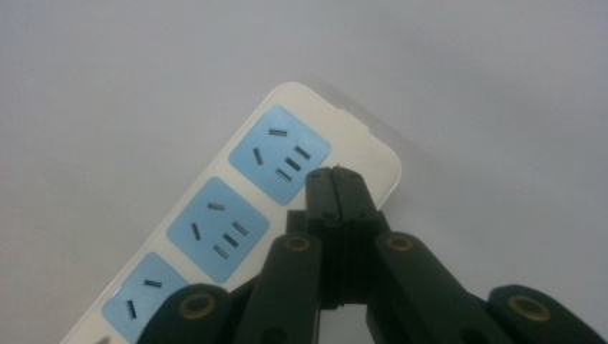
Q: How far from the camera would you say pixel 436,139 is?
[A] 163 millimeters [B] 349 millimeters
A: [A] 163 millimeters
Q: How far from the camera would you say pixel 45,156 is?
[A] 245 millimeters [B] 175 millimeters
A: [B] 175 millimeters
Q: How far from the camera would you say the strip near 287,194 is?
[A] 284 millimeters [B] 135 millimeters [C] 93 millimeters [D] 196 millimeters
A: [B] 135 millimeters
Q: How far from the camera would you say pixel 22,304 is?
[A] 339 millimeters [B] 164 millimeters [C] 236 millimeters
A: [B] 164 millimeters
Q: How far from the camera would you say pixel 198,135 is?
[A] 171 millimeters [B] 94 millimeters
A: [A] 171 millimeters
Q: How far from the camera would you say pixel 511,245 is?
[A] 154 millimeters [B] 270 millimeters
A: [A] 154 millimeters
